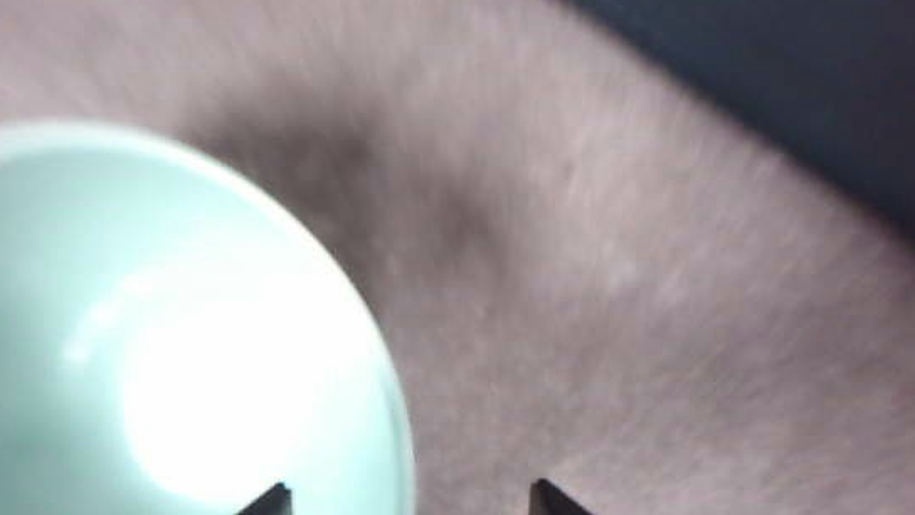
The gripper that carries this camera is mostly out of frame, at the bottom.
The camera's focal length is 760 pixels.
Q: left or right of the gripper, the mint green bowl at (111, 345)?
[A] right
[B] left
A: [B]
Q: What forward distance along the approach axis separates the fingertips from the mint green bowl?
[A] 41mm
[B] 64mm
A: [B]
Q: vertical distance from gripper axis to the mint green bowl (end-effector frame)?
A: up 2mm
